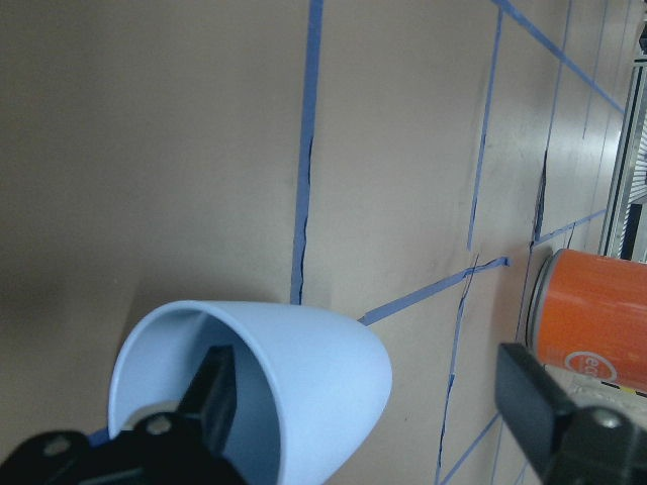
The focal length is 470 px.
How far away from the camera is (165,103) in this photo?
0.562ft

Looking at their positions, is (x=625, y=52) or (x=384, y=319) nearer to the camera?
(x=384, y=319)

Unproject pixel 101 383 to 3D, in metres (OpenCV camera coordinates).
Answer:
(-0.084, 0.052, 0.172)

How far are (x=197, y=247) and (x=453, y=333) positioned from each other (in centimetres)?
32.4

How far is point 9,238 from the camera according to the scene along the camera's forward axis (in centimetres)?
13.9

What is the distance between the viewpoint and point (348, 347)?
0.632 feet

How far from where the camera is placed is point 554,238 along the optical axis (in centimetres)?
73.8

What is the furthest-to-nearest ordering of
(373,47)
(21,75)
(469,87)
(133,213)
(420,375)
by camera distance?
(420,375)
(469,87)
(373,47)
(133,213)
(21,75)

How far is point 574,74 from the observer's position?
0.643 m

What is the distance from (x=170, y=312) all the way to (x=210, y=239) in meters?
0.040

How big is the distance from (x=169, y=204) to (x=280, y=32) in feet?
0.302

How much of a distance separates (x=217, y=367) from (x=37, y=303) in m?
0.066

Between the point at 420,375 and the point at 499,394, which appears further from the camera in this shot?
the point at 420,375

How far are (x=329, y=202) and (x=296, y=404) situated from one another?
5.21 inches

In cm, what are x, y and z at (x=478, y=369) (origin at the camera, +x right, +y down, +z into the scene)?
(16.9, 14.8, 54.3)

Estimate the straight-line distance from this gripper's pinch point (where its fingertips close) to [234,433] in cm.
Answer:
7.8

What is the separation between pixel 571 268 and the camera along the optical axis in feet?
2.216

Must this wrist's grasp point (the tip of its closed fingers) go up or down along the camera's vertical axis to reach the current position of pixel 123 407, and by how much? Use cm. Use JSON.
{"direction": "down", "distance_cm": 2.4}

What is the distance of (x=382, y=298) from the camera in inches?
12.94

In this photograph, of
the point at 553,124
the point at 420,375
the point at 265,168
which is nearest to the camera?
the point at 265,168

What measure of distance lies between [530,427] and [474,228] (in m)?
0.343

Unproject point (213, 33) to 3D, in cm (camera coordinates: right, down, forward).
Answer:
(-4.5, -8.0, 18.2)

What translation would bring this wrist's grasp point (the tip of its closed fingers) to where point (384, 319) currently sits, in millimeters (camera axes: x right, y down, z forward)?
(26, 18, 178)

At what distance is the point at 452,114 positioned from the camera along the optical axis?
1.190 feet

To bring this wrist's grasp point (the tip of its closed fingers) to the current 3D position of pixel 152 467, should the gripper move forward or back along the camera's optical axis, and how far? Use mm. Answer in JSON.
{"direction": "back", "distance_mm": 72}

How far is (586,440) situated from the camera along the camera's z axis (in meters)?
0.094

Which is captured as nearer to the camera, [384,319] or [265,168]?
[265,168]
